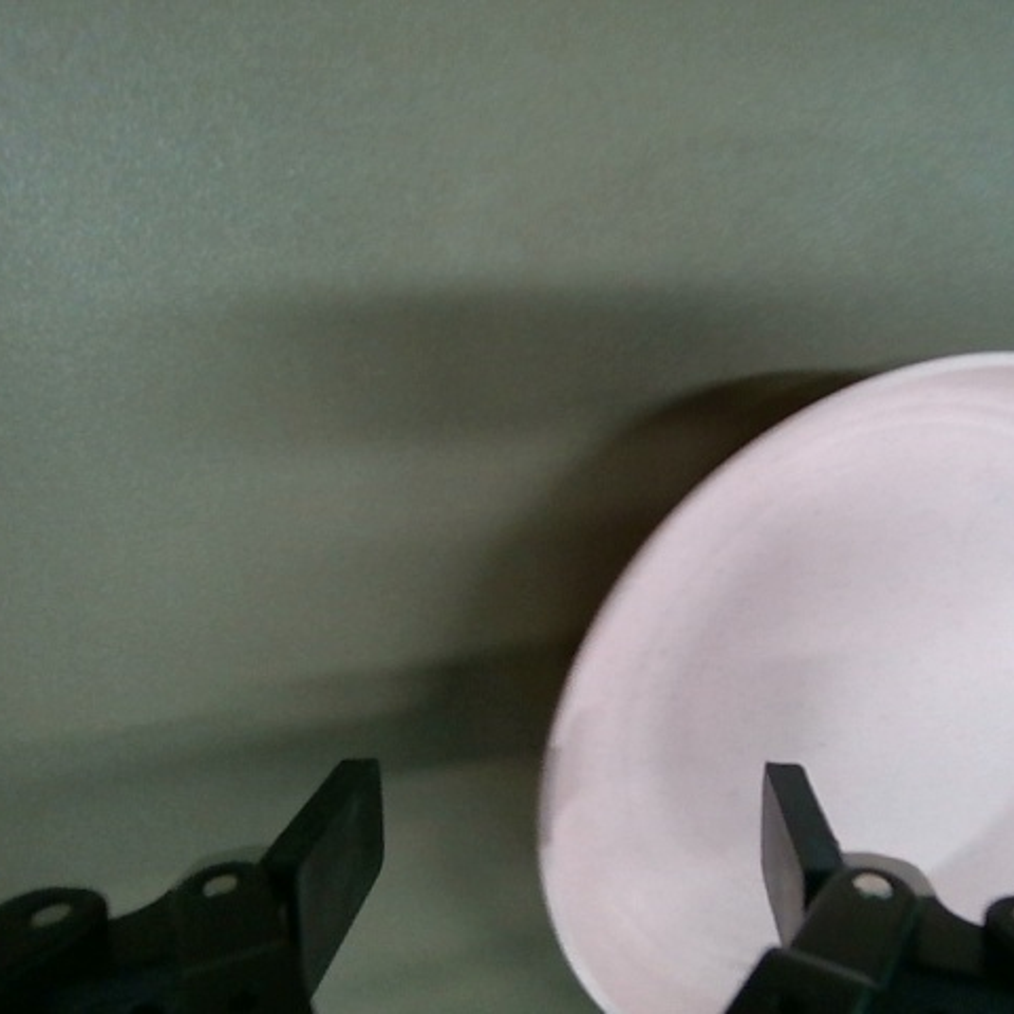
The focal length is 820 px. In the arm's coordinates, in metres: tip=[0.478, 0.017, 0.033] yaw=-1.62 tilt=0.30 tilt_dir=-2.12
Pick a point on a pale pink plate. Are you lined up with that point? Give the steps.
Pale pink plate: pixel (964, 592)
Going straight down, the gripper lands at: (554, 782)
Error right in the picture ≈ 0.115 m
Error up in the picture ≈ 0.027 m
Picture right, in the arm's axes = (cos(yaw), sin(yaw)) = (cos(-1.62), sin(-1.62)) = (-0.049, -0.999)
Picture up, in the arm's axes = (-sin(yaw), cos(yaw)) = (0.999, -0.049)
Move = error right × picture right + error up × picture up = 0.115 × (-0.049, -0.999) + 0.027 × (0.999, -0.049) = (0.021, -0.116) m
Goal = tip + move = (0.478, 0.017) + (0.021, -0.116) = (0.499, -0.099) m
Distance to move = √(0.021² + (-0.116)²) = 0.118 m
Lined up (within 0.02 m)? 0.118 ≥ 0.02, so no
